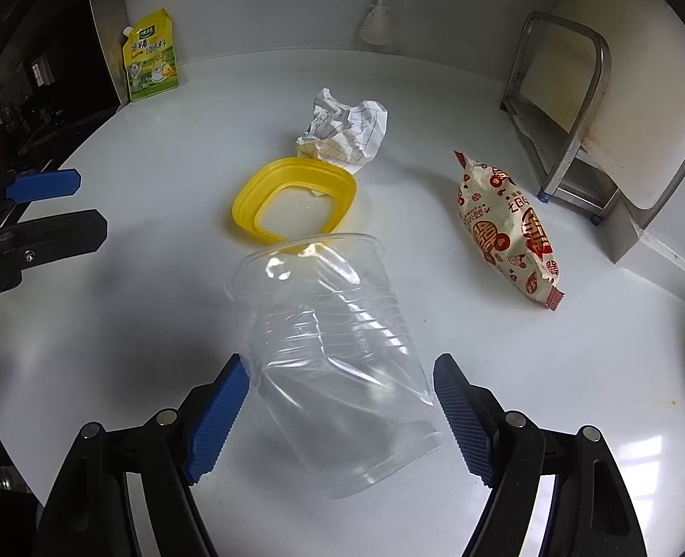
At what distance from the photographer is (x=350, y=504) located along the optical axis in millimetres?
100

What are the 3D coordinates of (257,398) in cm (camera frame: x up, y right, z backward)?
(-5.7, -4.1, -12.7)

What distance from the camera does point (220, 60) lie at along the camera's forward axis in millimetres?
352

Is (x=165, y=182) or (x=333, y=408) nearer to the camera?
(x=333, y=408)

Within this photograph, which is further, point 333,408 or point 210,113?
point 210,113

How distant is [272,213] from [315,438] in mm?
141

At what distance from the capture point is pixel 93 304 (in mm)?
150

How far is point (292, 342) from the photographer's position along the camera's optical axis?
0.448ft

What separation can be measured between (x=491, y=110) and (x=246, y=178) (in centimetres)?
33.4

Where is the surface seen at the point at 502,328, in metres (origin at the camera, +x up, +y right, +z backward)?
(-0.028, 0.091, -0.146)

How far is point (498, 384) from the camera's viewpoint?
12.9 centimetres

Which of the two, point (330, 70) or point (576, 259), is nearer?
point (576, 259)

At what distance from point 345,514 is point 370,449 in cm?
3.4

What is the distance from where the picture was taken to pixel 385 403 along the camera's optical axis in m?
0.124

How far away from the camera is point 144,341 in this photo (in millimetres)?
139

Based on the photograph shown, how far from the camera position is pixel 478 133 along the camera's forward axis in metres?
0.264

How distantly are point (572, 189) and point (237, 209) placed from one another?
0.274 m

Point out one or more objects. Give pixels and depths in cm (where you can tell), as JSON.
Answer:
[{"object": "red-patterned snack wrapper", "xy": [505, 228], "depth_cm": 15.2}, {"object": "clear crushed plastic cup", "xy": [335, 341]}, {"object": "crumpled paper ball", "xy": [345, 129], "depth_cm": 16.3}]
